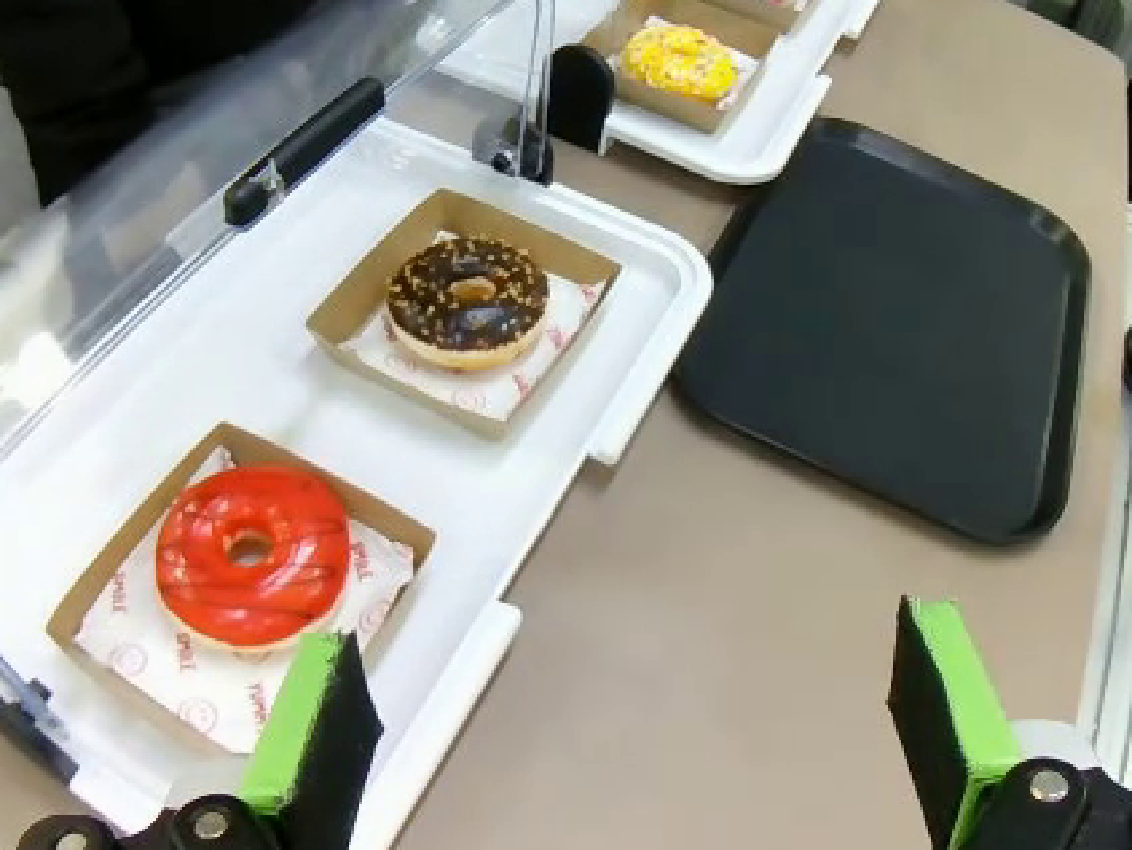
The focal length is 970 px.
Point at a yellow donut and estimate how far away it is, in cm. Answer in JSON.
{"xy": [674, 57], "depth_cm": 71.7}
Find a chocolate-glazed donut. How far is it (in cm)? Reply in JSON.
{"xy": [465, 304], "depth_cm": 53.6}
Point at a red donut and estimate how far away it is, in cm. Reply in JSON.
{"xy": [250, 561], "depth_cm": 41.6}
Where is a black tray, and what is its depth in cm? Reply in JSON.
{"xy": [889, 333], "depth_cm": 60.7}
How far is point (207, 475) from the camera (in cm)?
45.7
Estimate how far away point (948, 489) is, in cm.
53.2
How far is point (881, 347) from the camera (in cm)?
59.7
